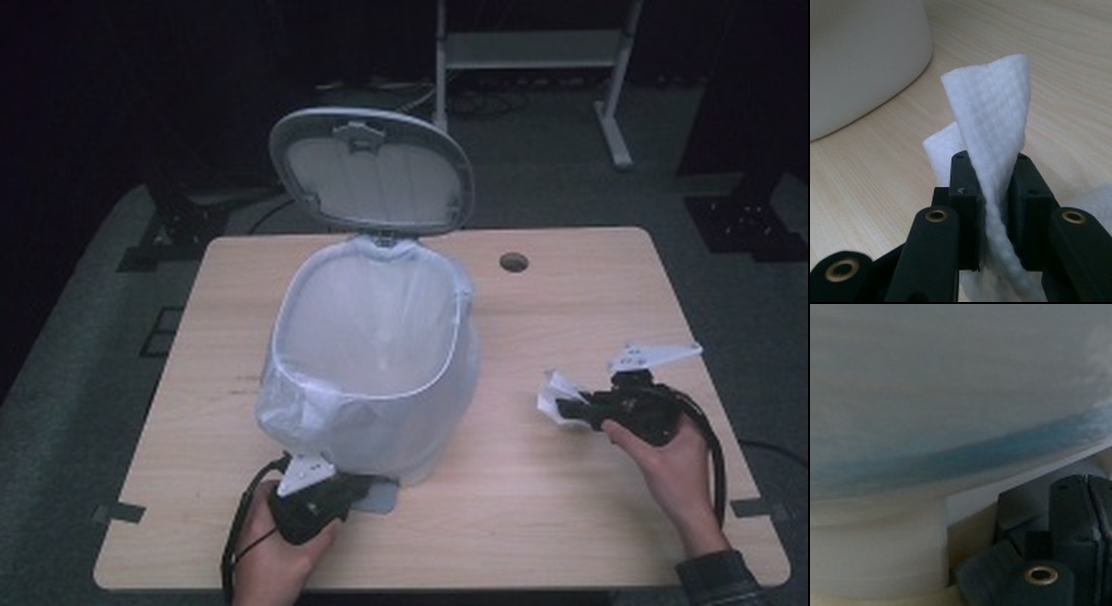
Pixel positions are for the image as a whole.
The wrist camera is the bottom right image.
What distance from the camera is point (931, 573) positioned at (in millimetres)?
92

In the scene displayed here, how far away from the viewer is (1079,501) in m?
0.085

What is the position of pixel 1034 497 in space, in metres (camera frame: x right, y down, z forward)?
(0.019, 0.011, 0.103)

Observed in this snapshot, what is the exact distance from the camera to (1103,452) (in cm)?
10.0

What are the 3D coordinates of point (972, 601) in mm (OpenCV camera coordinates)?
(2, 31, 86)

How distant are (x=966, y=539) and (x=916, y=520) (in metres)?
0.014

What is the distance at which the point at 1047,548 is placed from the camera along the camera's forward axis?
0.270 ft

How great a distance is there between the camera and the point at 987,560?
0.093 meters

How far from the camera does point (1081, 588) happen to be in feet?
0.235

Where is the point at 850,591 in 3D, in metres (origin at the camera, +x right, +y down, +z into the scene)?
(-0.027, 0.035, 0.108)

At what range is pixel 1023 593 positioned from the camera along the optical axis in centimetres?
6.3

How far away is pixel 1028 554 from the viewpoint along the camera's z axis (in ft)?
0.268

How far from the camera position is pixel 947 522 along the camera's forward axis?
8.9cm
